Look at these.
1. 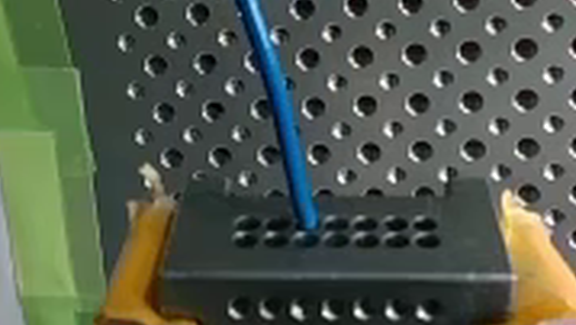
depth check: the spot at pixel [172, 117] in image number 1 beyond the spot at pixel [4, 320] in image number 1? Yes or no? no
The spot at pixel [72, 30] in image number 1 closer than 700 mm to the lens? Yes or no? yes
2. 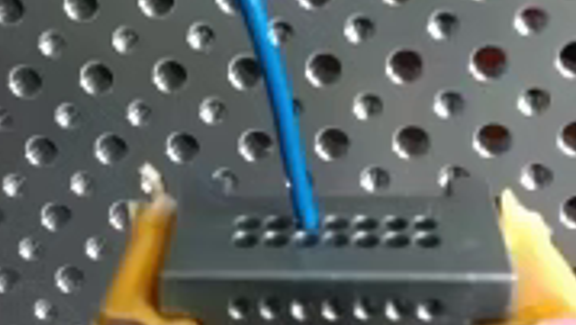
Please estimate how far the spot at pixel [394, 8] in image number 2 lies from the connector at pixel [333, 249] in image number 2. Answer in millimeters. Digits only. 126
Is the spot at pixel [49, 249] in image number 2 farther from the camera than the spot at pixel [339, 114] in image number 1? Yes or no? no
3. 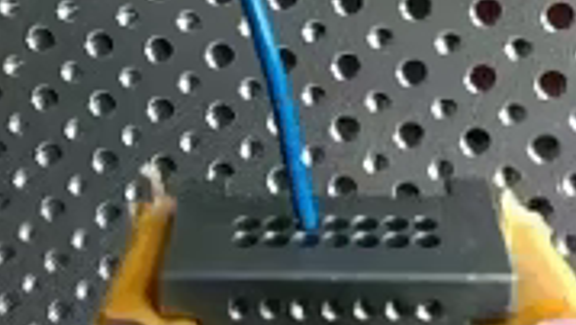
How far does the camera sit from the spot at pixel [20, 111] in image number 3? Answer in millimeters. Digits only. 323
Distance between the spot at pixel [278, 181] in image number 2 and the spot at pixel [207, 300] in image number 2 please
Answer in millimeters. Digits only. 146
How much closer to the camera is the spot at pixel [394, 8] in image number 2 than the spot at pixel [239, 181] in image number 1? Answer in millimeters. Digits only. 166
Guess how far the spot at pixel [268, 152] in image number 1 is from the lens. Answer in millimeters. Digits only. 384
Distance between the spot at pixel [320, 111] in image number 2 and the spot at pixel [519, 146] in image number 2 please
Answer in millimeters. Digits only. 50
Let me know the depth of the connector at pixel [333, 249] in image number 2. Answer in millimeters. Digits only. 110
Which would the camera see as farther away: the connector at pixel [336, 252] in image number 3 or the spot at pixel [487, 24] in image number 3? spot at pixel [487, 24] in image number 3
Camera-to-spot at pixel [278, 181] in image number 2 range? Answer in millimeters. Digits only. 253
